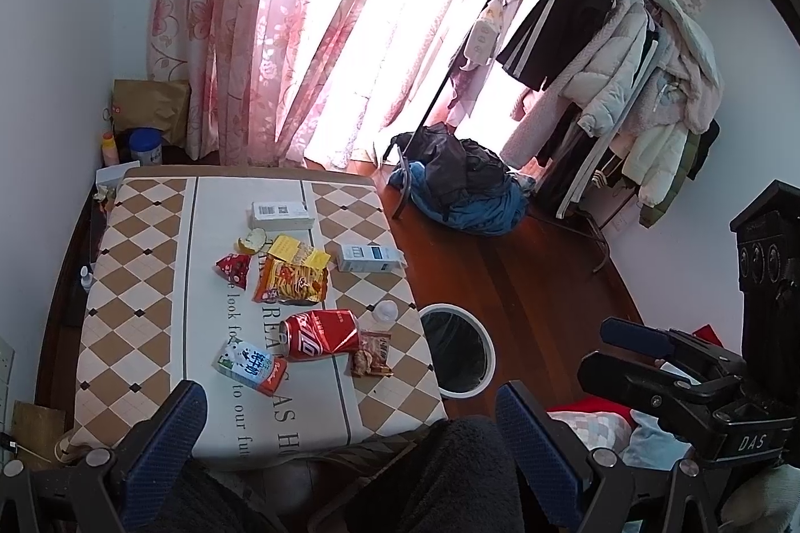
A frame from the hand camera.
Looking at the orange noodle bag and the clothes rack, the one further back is the clothes rack.
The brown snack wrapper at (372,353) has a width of 5.8 cm.
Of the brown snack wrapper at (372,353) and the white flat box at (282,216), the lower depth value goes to the brown snack wrapper.
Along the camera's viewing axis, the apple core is 60.6 cm out.
